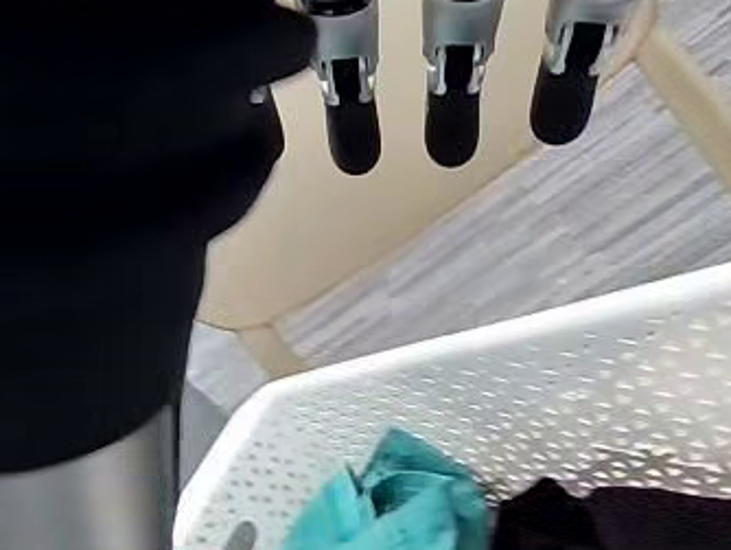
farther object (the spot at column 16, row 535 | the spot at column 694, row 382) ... The spot at column 694, row 382.
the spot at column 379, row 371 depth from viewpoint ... 39.0 cm.
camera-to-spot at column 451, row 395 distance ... 36.9 cm.
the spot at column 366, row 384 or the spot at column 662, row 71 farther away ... The spot at column 662, row 71.
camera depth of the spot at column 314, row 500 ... 42.1 cm.
